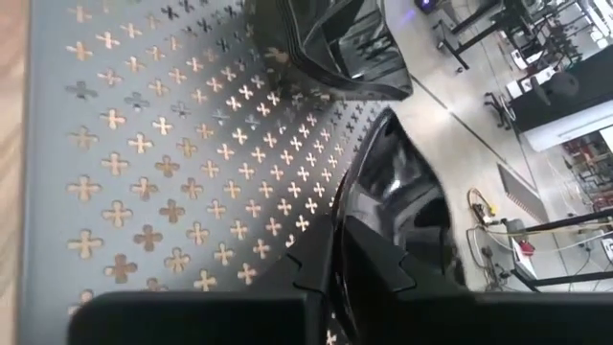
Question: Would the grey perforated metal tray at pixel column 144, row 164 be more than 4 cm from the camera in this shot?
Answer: yes

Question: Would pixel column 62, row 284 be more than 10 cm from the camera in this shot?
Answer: no

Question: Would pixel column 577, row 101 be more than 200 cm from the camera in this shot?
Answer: yes

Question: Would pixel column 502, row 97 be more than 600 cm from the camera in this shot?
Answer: no

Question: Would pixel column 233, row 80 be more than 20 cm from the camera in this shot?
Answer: no

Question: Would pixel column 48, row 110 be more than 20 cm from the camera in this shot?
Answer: no

